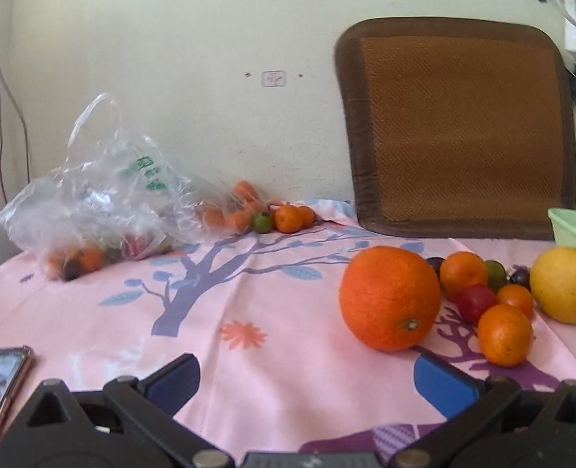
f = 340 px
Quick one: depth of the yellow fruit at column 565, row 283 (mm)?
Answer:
Approx. 183 millimeters
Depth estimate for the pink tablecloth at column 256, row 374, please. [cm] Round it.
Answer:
Approx. 19 centimeters
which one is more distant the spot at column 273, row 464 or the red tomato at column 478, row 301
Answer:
The red tomato at column 478, row 301
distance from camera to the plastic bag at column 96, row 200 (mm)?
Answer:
Approx. 392 millimeters
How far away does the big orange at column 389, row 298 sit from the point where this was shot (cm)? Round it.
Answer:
Approx. 17 centimeters
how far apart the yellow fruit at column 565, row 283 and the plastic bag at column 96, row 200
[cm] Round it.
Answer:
Approx. 50 centimeters
